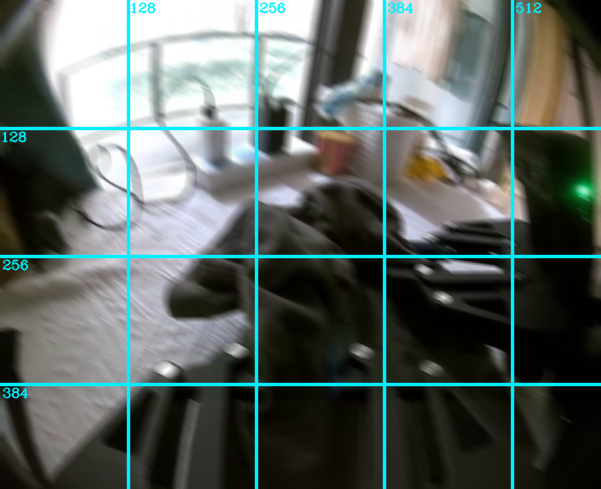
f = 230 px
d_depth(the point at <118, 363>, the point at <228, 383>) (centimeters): 4.6
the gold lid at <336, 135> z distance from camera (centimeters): 31.0
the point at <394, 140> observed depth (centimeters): 28.6
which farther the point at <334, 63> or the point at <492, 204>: point at <492, 204>
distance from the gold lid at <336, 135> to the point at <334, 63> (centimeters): 15.4
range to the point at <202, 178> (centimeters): 26.1
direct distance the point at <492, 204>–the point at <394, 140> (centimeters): 30.9
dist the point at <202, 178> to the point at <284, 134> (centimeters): 12.9
